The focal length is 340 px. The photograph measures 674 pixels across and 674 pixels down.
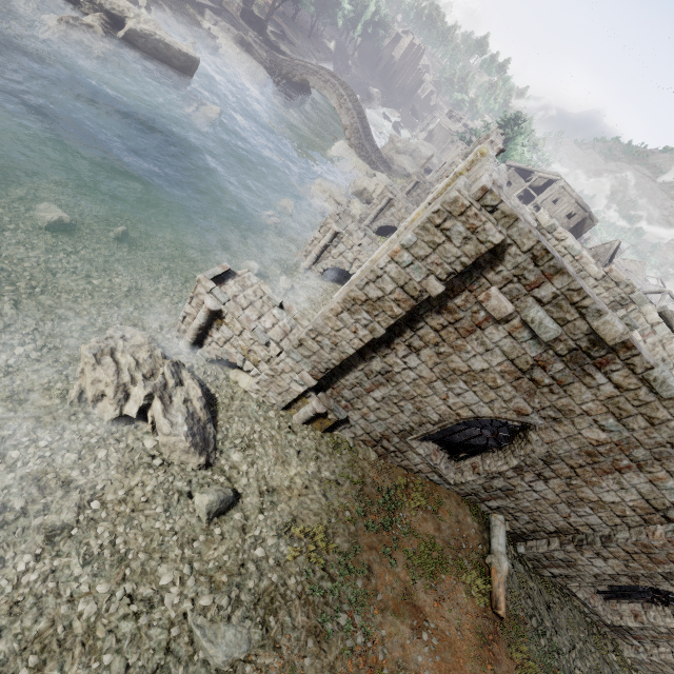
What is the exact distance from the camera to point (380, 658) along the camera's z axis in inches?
277

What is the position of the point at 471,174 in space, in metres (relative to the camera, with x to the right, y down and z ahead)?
(3.52, -4.26, 8.83)

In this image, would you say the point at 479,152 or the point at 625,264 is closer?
the point at 479,152

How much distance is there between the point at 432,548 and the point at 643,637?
8601mm

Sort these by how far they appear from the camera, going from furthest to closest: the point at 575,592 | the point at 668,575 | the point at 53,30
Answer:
the point at 53,30 > the point at 575,592 > the point at 668,575

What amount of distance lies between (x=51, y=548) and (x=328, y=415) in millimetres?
6961

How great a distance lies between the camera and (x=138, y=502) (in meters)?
7.93

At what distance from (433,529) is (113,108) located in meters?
26.1

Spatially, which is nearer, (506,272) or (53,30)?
(506,272)

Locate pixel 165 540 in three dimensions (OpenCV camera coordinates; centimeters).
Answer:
(-386, 459, 759)

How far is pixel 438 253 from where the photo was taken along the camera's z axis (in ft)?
22.3

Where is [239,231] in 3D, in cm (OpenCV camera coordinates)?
(-549, -596, 1898)

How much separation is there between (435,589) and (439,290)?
23.9 ft

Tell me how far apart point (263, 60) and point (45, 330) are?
3881cm

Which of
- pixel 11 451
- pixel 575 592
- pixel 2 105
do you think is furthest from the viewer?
pixel 2 105

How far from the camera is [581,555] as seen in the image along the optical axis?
378 inches

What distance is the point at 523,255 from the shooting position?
6.50 metres

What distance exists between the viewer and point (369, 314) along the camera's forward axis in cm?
812

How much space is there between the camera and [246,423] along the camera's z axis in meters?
10.5

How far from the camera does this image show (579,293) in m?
6.46

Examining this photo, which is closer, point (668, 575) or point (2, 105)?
point (668, 575)

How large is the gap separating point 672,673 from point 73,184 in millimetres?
28286

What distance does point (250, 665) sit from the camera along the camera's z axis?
6590mm
